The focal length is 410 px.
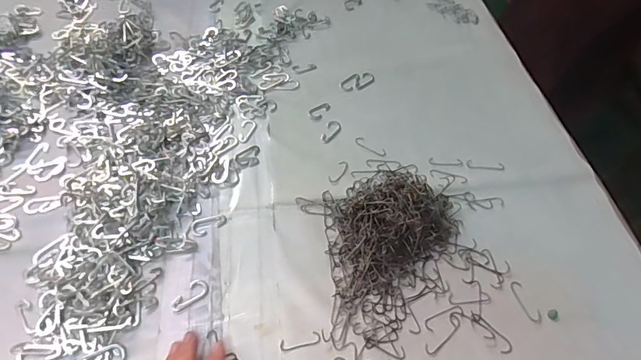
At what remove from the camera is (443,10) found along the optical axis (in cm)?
69.4

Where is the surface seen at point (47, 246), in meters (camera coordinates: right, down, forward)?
(-0.271, 0.066, 0.413)

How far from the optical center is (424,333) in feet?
1.27

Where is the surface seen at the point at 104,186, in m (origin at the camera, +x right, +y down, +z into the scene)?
(-0.231, 0.007, 0.445)

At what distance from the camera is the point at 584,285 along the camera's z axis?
42.5cm

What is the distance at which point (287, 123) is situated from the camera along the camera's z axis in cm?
52.8

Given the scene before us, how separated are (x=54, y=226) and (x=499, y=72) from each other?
1.915 feet

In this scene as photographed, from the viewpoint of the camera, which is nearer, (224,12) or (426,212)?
(426,212)

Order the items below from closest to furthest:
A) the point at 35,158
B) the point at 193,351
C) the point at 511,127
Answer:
1. the point at 193,351
2. the point at 35,158
3. the point at 511,127

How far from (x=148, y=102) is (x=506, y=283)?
1.525 feet

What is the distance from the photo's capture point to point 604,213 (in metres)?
0.47

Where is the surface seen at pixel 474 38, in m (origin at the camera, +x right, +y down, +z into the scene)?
(0.240, -0.221, 0.649)

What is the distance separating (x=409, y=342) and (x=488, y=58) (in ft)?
1.43

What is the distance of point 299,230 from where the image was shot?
1.444ft

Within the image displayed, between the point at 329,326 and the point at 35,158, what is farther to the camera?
the point at 35,158

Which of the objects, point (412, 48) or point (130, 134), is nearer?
point (130, 134)

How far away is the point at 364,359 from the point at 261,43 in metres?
0.45

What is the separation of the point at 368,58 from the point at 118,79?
345 millimetres

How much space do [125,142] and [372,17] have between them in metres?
0.43

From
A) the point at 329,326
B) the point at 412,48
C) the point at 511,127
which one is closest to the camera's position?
the point at 329,326

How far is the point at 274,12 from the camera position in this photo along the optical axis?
0.66 metres

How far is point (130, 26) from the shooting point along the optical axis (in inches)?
22.58

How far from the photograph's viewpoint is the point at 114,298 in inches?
14.86
